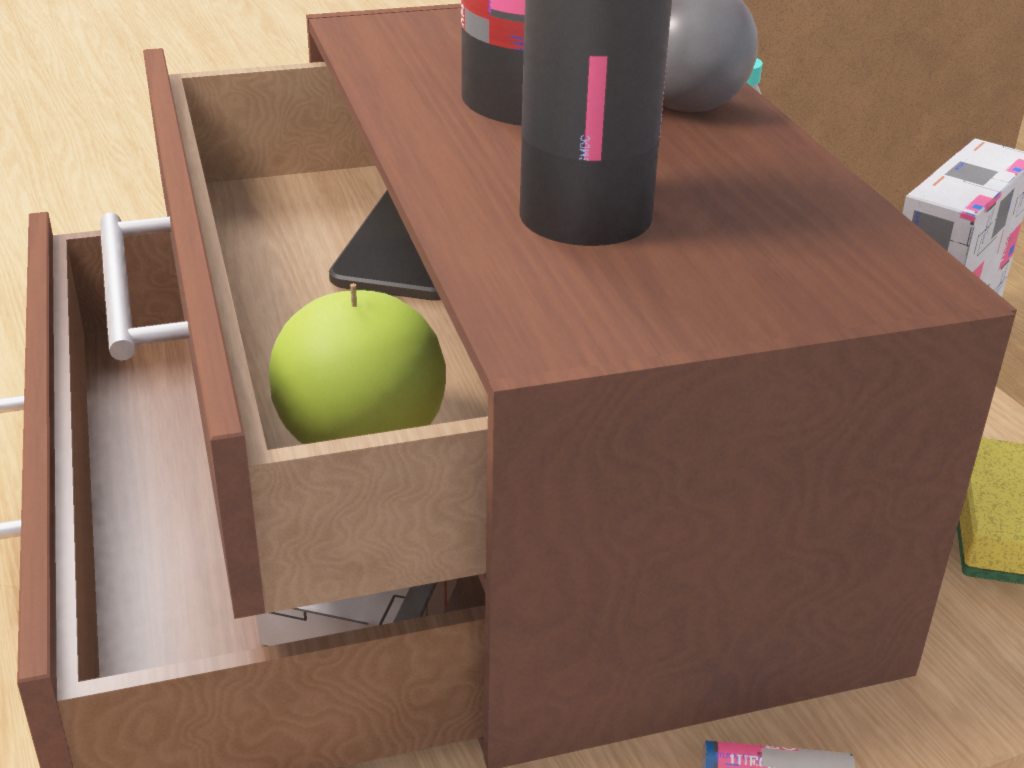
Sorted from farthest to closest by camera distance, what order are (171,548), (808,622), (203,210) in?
1. (171,548)
2. (203,210)
3. (808,622)

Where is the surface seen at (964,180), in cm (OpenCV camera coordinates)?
(23.2, -10.4, 67.0)

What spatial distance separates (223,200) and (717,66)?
12.80 inches

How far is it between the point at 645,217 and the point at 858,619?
210mm

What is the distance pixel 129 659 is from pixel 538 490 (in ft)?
0.80

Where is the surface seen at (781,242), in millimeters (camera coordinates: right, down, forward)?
(118, -62, 572)

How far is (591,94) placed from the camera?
0.53 meters

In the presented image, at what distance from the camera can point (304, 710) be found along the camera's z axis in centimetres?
55.0

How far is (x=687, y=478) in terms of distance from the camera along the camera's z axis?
521mm

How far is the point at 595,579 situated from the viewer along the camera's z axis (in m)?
0.54

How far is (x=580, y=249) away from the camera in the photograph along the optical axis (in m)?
0.56

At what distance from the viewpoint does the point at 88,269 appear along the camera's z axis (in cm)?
83.8

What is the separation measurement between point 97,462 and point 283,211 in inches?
7.33

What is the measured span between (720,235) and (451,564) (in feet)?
0.61

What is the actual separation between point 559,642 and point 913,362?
0.19m

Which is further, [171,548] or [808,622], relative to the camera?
[171,548]

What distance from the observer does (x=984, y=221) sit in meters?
0.65

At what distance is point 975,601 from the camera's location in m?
0.68

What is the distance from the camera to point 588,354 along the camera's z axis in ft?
1.62

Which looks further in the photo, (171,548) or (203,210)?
(171,548)

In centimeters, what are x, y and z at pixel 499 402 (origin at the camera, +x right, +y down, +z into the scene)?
(-0.5, 0.7, 47.3)

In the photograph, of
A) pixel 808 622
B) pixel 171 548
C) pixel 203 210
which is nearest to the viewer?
pixel 808 622

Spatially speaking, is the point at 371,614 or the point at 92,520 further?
the point at 92,520
